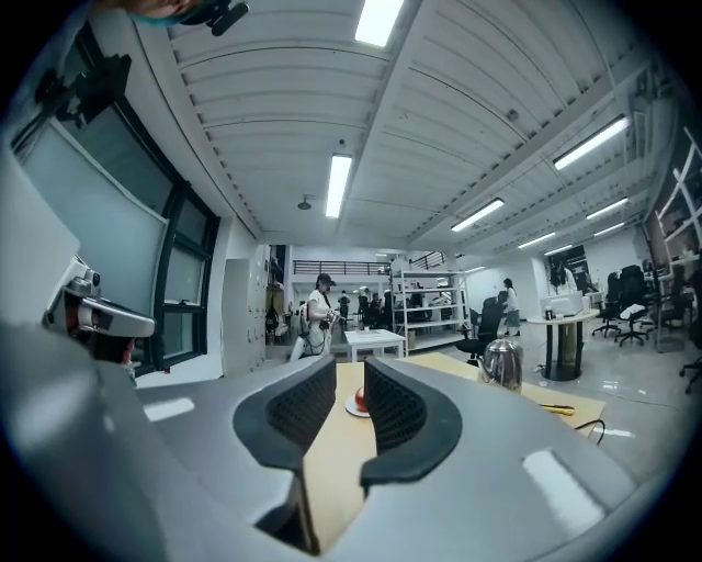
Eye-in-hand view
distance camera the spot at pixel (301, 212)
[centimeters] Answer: The camera is 289.5 cm from the spot at pixel (301, 212).
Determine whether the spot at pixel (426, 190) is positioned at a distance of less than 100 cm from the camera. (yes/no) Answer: no
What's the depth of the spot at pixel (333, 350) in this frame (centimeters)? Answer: About 324.2 cm from the camera.
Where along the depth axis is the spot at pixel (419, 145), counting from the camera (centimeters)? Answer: It's about 155.8 cm away.
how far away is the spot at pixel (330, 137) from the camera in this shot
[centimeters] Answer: Around 147.6 cm.
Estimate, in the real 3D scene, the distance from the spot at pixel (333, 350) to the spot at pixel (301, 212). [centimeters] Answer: About 282.0 cm, straight-line.
